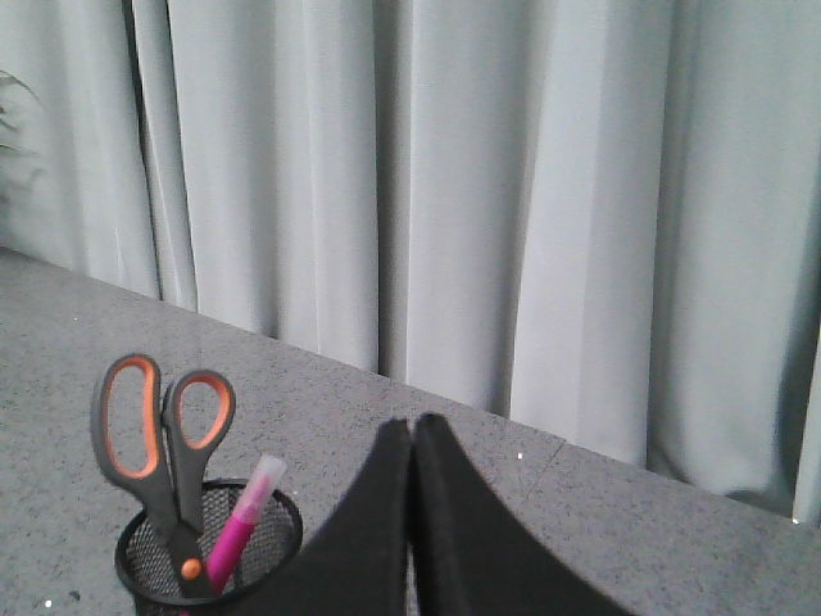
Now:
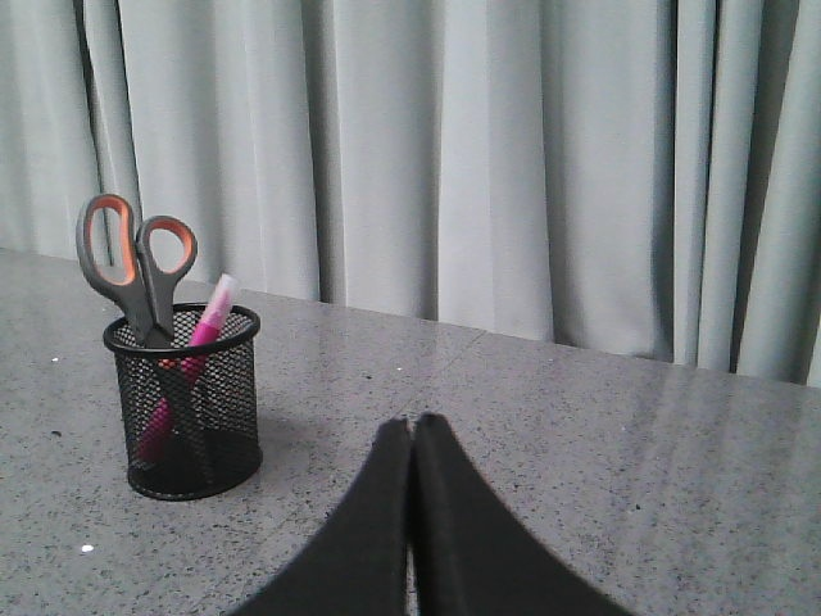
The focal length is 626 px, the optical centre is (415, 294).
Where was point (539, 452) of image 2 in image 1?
out of view
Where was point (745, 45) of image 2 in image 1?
out of view
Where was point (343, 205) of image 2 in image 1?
[410, 276]
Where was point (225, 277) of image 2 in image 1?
[265, 459]
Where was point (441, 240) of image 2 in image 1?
[521, 329]
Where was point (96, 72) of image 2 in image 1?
[150, 99]
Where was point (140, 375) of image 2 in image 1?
[154, 612]
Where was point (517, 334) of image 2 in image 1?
[602, 448]
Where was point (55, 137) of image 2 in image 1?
[107, 161]
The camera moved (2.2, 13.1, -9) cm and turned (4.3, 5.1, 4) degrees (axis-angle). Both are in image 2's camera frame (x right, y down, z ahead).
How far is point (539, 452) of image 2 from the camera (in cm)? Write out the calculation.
Match in image 1: out of view, so can't triangulate
Estimated depth ≈ 44.1 cm
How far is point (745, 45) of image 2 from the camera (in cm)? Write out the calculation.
Match in image 1: out of view, so can't triangulate
Estimated depth ≈ 53.8 cm
